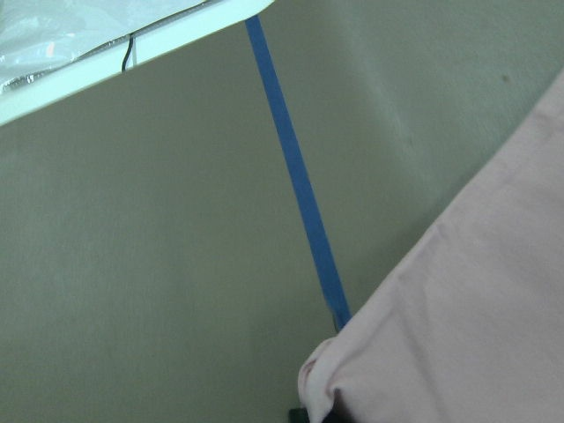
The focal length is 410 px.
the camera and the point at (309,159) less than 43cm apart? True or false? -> true
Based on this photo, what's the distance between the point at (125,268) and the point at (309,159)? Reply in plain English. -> The 3D distance between the point at (125,268) and the point at (309,159) comes to 130mm.
